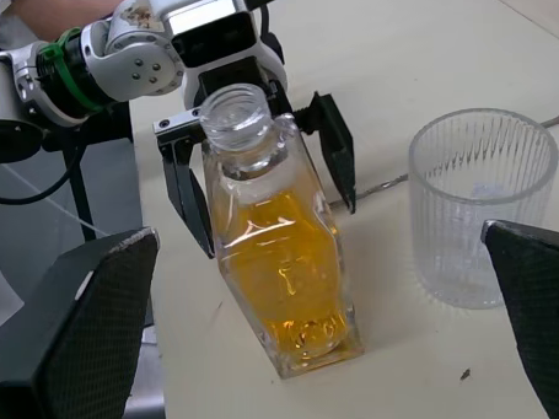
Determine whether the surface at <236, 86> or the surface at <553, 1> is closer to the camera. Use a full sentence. Comparing the surface at <236, 86> with the surface at <553, 1>, the nearer to the camera is the surface at <236, 86>.
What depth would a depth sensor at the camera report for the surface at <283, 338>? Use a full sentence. Looking through the camera, the surface at <283, 338> is about 24.5 centimetres away.
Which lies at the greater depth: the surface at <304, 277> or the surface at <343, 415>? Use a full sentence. In this photo, of the surface at <304, 277> and the surface at <343, 415>, the more distant one is the surface at <343, 415>.
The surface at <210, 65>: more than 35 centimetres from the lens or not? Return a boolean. False
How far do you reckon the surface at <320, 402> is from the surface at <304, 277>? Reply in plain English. Straight-line distance, the surface at <320, 402> to the surface at <304, 277>: 9.1 centimetres.
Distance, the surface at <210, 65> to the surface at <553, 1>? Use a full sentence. The straight-line distance between the surface at <210, 65> and the surface at <553, 1> is 38.1 centimetres.
